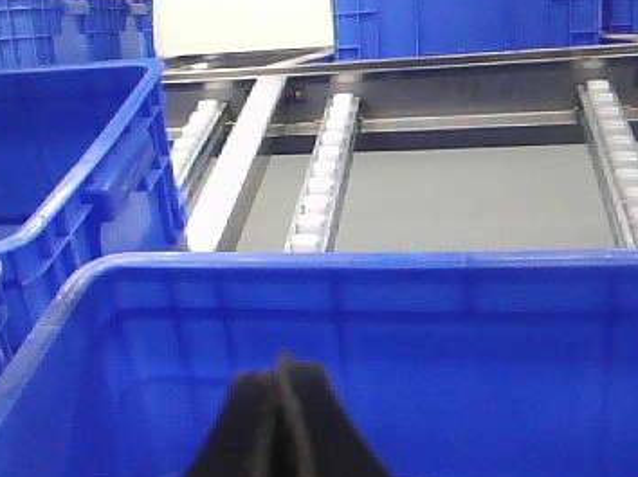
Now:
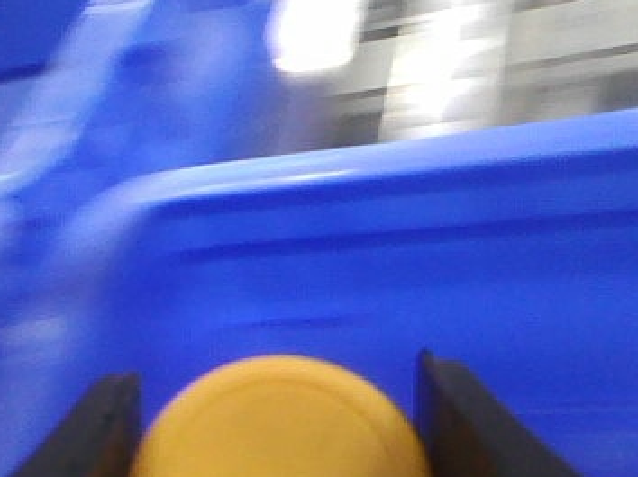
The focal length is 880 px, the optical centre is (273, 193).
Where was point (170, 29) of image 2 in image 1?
[127, 189]
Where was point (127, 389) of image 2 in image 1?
on the gripper
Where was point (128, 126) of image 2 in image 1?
[89, 242]
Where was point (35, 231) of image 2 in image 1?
[21, 286]
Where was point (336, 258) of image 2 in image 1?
[232, 324]
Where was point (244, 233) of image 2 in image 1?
[177, 297]
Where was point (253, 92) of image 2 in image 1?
hidden
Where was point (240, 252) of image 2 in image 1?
[170, 312]
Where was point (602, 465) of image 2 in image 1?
out of view
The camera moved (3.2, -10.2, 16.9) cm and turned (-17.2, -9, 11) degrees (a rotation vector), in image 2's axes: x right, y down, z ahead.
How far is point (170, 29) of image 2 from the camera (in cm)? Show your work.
In image 1: (127, 189)
Lens distortion: small
With the camera's turn undone = (127, 189) rotated by (17.2, 9, -11) degrees = (239, -65)
Shift in y = -65 − 29 = -94 px
Pixels from centre = -65 − 193 = -258 px
Depth = (focal length × move down − pixels from centre × move ahead) ÷ shift = (880 × (-10.2) − (-258) × 16.9) ÷ (-94) = (-8976 − (-4360.2)) ÷ (-94) = -4615.8 ÷ (-94) = 49.1 cm
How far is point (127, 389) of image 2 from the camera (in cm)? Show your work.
In image 1: it moves with the camera, so can't triangulate
Depth ≈ 10.7 cm
